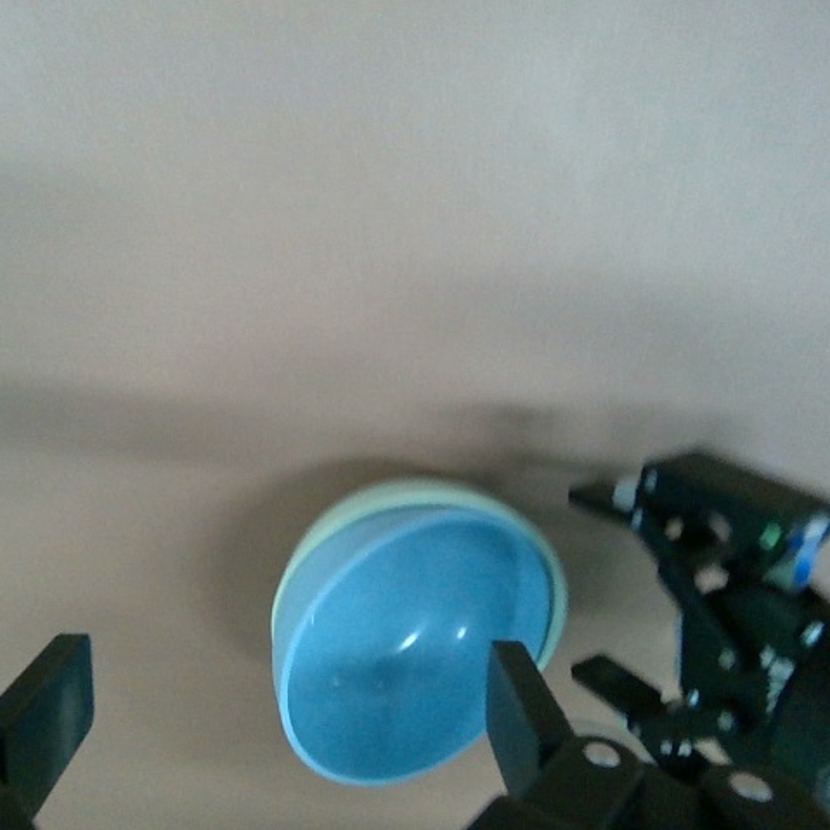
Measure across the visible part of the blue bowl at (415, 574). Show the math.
Physical size ≈ 13.1 cm
Edges: (292, 746), (506, 508)
Size in pixels = √((506 - 292)² + (746 - 508)²) = 320 px
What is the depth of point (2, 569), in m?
0.34
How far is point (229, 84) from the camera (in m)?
0.26
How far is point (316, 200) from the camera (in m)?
0.28
